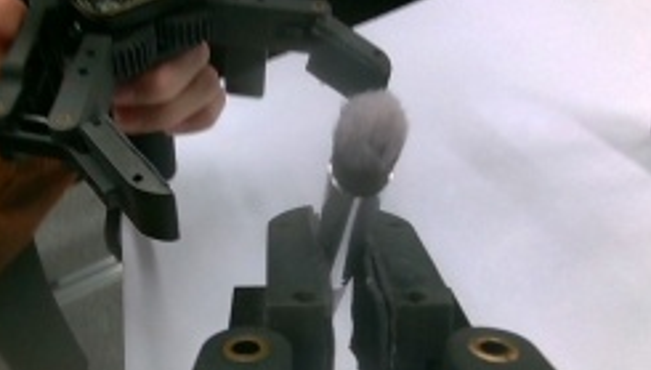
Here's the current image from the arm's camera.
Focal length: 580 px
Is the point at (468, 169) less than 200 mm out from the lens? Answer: nope
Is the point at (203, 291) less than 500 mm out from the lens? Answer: yep
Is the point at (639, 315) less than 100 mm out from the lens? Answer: nope
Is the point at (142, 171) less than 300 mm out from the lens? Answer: yep
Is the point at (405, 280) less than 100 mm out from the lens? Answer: yep
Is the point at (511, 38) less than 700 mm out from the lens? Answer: yep
